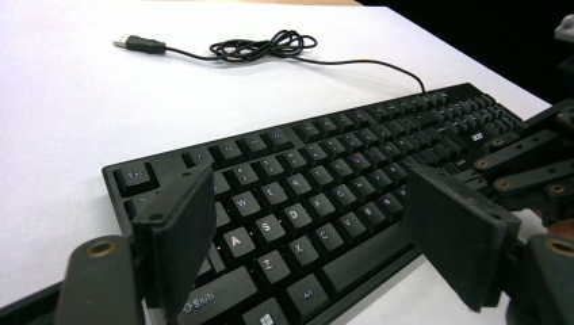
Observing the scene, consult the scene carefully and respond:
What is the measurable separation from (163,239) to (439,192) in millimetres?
73

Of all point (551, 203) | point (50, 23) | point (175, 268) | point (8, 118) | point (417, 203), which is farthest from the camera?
point (50, 23)

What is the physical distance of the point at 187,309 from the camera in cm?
12.4

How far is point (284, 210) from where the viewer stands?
0.170 meters

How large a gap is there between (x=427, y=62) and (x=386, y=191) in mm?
334

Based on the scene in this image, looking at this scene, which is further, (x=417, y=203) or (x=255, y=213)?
(x=255, y=213)

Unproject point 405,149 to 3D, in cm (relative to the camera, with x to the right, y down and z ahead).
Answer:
(9.8, -1.1, 24.2)

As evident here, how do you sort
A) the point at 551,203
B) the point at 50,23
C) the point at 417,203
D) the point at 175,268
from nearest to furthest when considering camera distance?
the point at 175,268 < the point at 417,203 < the point at 551,203 < the point at 50,23

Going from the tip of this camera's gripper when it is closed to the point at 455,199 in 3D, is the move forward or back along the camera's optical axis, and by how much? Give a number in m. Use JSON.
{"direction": "back", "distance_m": 0.037}

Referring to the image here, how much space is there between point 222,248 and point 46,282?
0.264 feet

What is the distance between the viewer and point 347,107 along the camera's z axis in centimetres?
30.6

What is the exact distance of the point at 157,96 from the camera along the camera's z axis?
243mm

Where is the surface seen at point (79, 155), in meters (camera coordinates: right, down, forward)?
(-0.132, -0.005, 0.186)

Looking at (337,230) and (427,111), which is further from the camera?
(427,111)

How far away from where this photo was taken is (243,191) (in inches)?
6.92

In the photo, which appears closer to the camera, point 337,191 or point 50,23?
point 337,191

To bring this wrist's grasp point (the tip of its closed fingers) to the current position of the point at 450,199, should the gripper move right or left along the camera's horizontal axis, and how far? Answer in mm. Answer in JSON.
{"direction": "right", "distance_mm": 34}

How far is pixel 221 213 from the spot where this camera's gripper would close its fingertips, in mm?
67

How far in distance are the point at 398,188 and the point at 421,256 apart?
0.048 meters

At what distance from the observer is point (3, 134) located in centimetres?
18.2

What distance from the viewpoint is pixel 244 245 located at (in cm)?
15.0

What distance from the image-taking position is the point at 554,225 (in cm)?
17.9

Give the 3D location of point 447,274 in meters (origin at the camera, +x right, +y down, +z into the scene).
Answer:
(0.045, 0.031, 0.082)

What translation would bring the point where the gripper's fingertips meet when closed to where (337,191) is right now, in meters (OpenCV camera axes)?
(0.023, 0.011, 0.077)

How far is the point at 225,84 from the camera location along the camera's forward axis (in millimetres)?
279

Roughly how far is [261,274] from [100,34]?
286 mm

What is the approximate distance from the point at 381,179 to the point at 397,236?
43mm
